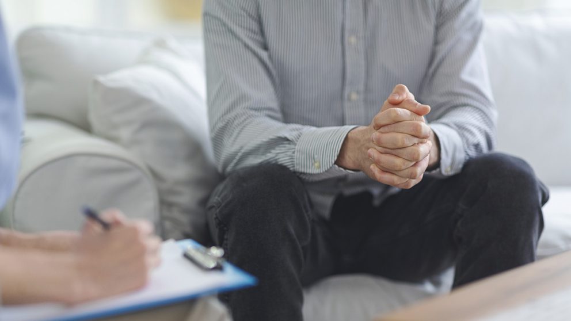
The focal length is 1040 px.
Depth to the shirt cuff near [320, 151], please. 1.86 m.
